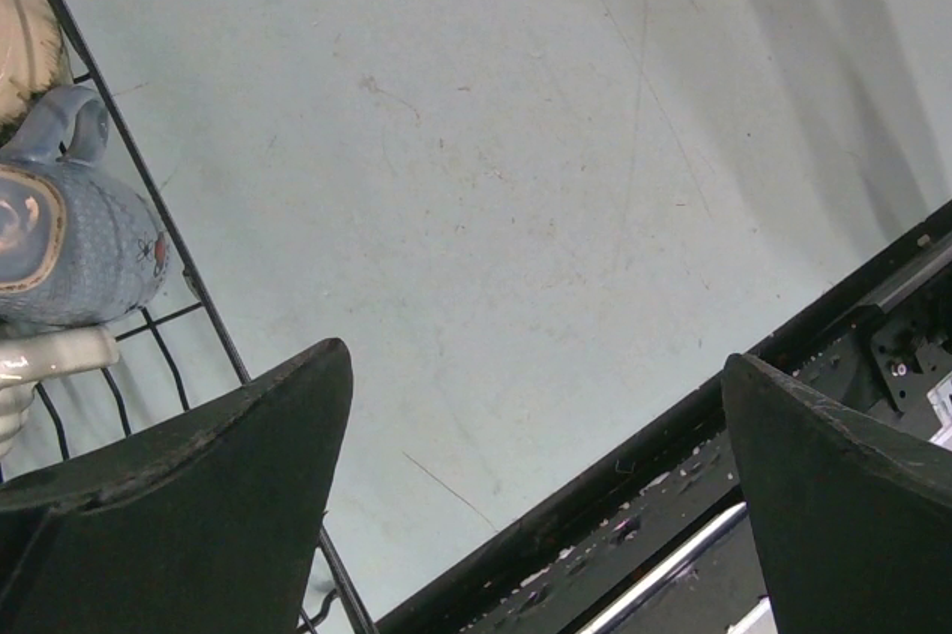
(1) If the grey-blue mug is the target, which direction of camera turn would correct the aim, left or right?
Solution: left
(2) Which has less clearance from the photo's bottom edge, the handle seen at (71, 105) or the grey-blue mug?
Solution: the grey-blue mug
